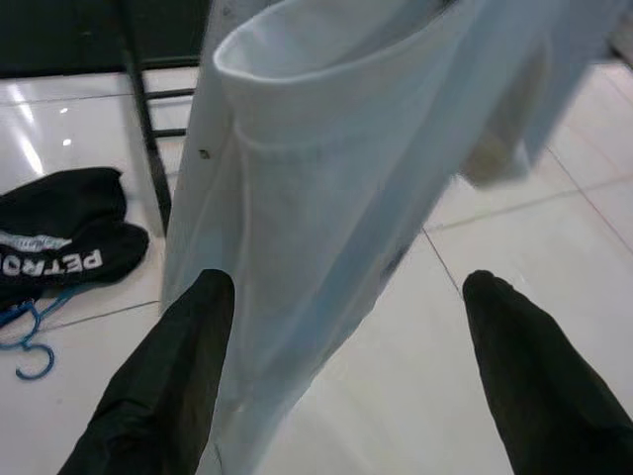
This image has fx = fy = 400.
The nearer to the camera, of the spot at pixel x=120, y=269 and the spot at pixel x=607, y=237, is the spot at pixel x=120, y=269.
Seen from the camera, the spot at pixel x=22, y=152 lies at a depth of 78.5 centimetres.
The z-distance from the camera to the spot at pixel x=144, y=84 is 67.4 centimetres.
The 3D distance between the spot at pixel x=24, y=130 and the spot at pixel x=99, y=79 comes to 20.1 centimetres.
Relative to the camera, the spot at pixel x=99, y=79 sits at a depth of 91.1 centimetres.
